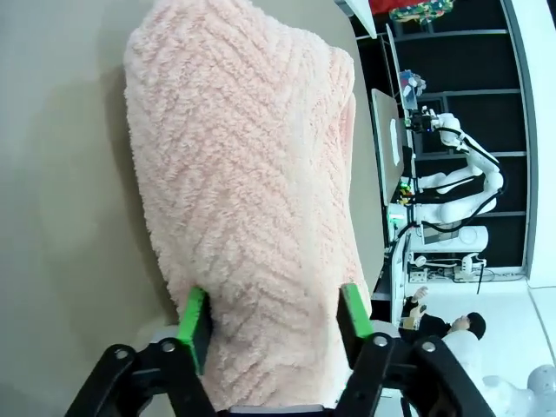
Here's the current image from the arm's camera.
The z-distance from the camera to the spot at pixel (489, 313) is 3.3 m.
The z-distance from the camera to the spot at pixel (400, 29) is 3.5 m.
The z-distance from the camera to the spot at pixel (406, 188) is 2.1 m.
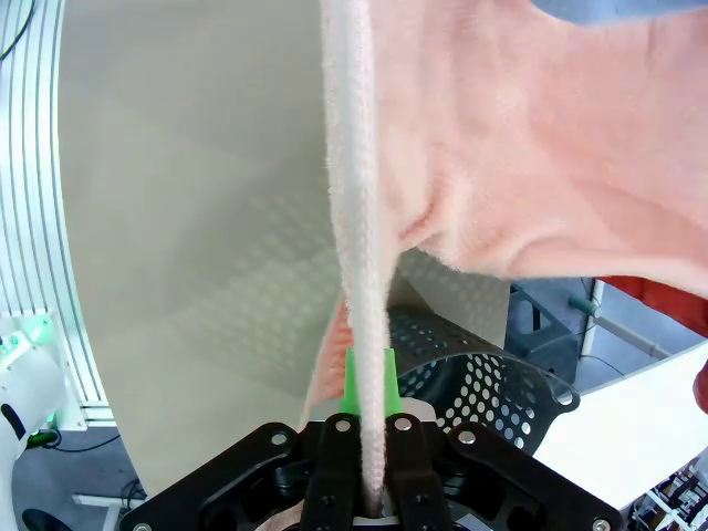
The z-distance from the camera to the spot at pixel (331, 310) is 0.5 m.
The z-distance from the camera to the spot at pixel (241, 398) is 0.5 m.
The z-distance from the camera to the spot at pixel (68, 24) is 0.3 m.
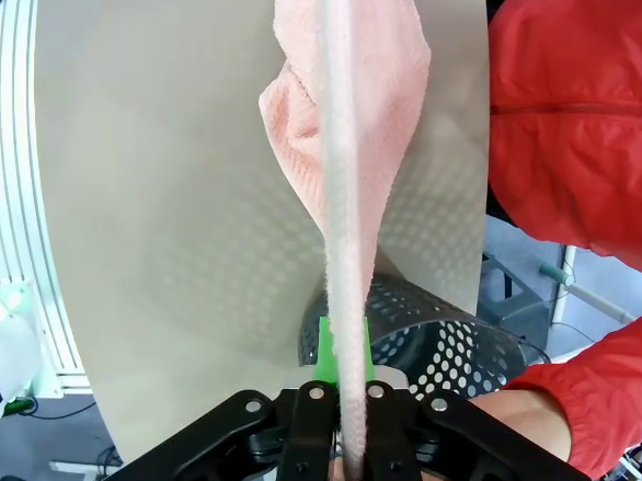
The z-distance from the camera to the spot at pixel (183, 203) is 0.5 m.
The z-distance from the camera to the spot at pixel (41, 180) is 0.4 m.
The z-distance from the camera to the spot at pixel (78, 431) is 1.5 m.
